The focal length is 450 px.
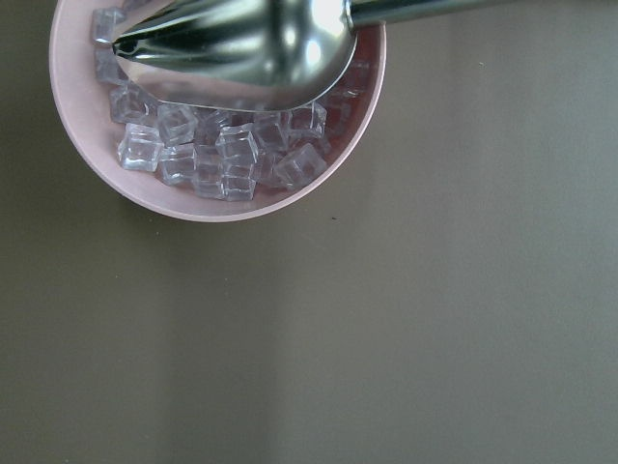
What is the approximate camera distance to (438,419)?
34.5cm

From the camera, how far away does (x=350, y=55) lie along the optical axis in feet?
0.838

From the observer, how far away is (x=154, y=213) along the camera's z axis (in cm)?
36.0

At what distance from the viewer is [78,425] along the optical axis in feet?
1.192

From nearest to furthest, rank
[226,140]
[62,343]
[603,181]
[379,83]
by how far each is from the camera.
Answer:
[379,83] < [226,140] < [603,181] < [62,343]

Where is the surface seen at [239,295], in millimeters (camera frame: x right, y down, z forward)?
(-56, 51, 355)

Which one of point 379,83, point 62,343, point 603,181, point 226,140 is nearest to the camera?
point 379,83

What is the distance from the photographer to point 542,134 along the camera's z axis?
13.36 inches

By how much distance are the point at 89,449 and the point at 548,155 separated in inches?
17.01

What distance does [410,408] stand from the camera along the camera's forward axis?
0.346 metres

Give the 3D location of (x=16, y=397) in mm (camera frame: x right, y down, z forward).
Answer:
(-242, 138, 367)

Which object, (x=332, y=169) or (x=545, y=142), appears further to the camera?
(x=545, y=142)

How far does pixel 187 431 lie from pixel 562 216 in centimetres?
33.7

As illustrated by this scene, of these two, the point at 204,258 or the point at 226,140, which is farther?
the point at 204,258

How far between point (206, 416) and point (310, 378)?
8.9cm

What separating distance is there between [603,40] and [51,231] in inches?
18.01

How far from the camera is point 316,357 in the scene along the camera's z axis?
35.1 centimetres

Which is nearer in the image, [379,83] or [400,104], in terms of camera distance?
[379,83]

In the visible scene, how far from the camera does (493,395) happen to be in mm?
342

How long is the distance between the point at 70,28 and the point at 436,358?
339 mm

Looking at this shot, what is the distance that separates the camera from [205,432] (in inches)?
14.05

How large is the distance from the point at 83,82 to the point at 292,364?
0.249 metres

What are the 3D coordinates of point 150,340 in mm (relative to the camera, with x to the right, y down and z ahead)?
(-129, 89, 359)
